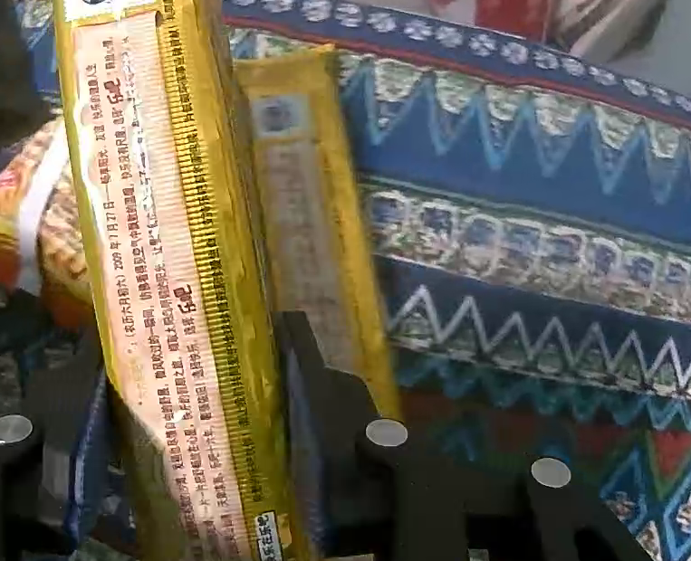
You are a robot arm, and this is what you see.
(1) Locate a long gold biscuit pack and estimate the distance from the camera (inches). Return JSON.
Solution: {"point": [169, 254], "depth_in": 3.6}
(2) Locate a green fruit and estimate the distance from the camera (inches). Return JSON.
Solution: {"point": null, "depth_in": null}
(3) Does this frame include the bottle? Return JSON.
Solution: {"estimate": false}
